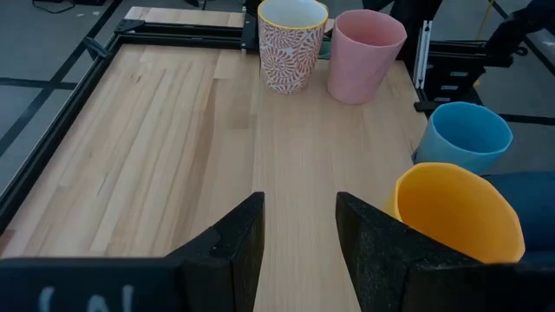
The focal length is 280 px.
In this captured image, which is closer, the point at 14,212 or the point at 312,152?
the point at 312,152

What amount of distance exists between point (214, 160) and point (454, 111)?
1.253 ft

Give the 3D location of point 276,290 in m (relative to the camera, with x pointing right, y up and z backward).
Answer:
(-0.003, -0.120, -0.253)

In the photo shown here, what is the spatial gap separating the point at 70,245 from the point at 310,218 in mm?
358

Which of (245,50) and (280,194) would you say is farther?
(245,50)

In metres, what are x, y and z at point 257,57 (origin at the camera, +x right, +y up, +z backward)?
(-0.056, 0.255, -0.708)

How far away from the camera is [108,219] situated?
430 millimetres

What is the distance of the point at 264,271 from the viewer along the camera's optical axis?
0.863 ft

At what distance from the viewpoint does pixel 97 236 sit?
415 mm

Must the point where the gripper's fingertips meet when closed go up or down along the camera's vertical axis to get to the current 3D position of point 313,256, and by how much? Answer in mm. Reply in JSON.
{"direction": "down", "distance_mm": 76}

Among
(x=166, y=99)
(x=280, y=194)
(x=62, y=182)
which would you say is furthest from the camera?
(x=166, y=99)

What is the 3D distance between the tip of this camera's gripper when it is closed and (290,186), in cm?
21.2

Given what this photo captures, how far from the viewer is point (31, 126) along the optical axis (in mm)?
1758

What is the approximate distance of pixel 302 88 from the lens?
410 millimetres

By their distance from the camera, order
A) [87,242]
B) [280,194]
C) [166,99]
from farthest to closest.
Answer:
[166,99], [87,242], [280,194]

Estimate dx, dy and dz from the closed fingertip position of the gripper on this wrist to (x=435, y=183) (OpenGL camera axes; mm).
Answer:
(119, -1, -121)

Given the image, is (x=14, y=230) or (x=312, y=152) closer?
(x=312, y=152)

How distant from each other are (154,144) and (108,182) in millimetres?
101

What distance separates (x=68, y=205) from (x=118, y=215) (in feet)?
0.27

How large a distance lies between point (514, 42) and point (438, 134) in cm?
59.2

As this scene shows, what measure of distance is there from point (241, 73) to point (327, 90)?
307 millimetres

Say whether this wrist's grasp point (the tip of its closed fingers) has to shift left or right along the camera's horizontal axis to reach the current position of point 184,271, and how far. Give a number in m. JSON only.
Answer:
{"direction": "left", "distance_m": 0.022}

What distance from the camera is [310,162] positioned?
1.127ft

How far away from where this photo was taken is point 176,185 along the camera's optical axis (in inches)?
18.62

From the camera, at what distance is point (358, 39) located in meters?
0.39

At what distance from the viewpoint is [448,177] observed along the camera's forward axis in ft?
0.73

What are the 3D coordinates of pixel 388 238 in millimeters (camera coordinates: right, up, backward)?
(27, -20, -69)
